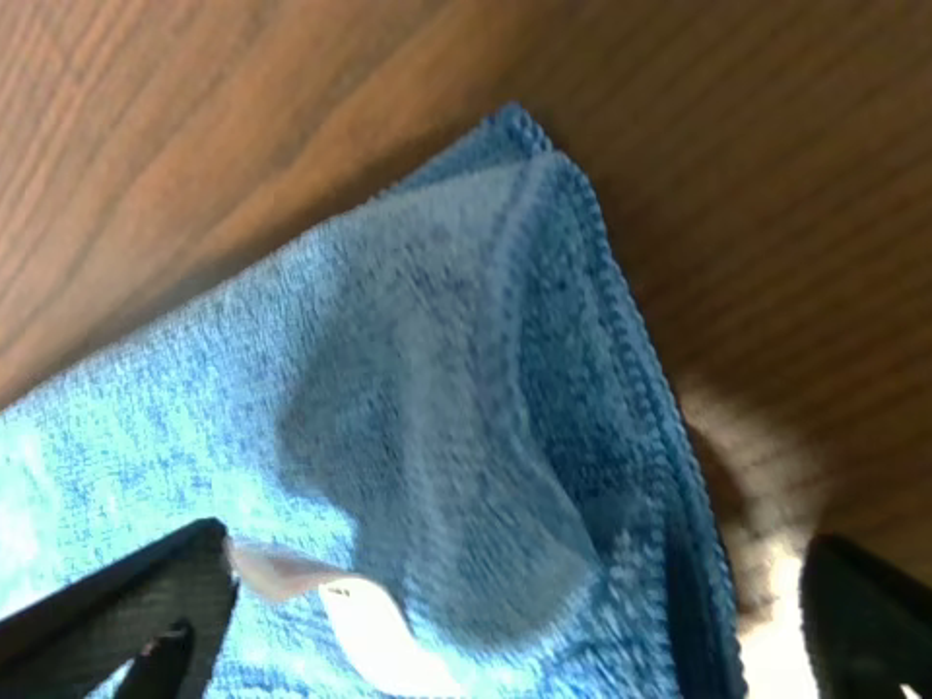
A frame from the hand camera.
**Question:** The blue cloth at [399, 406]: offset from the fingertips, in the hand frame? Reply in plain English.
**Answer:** To get to the blue cloth at [399, 406]: 1.9 cm to the left, 2.0 cm up and 1.6 cm forward.

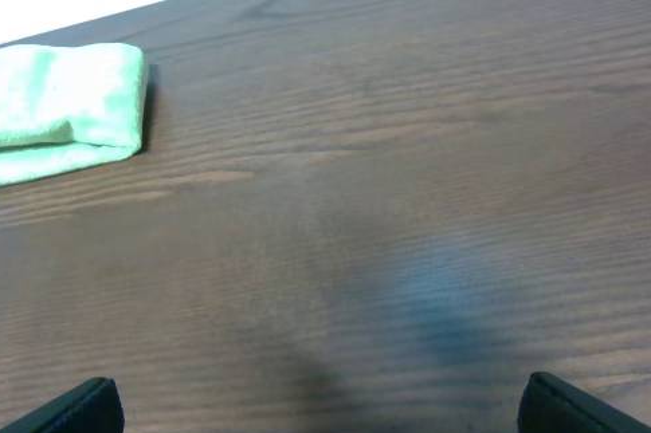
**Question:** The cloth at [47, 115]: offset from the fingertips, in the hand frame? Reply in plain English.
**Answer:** To get to the cloth at [47, 115]: 20.9 cm to the left, 1.1 cm up and 27.9 cm forward.

